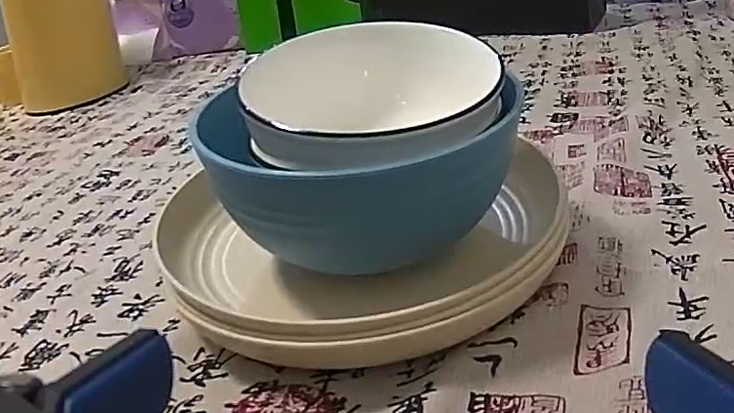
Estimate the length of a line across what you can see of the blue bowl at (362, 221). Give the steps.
Actual size ~ 12.4 cm
Opposite edges: (211, 185), (508, 171)
Apparent size = sqrt((508 - 211)**2 + (185 - 171)**2) = 297 px
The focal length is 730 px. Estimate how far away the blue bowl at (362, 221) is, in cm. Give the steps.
Distance from the camera = focal length * actual size / apparent size = 730 * 12.4 / 297 = 30.5 cm
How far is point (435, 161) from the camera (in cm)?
27.4
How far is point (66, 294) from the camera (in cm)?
39.3
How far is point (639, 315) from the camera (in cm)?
30.7
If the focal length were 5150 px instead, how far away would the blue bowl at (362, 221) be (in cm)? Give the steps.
Distance from the camera = focal length * actual size / apparent size = 5150 * 12.4 / 297 = 215.0 cm
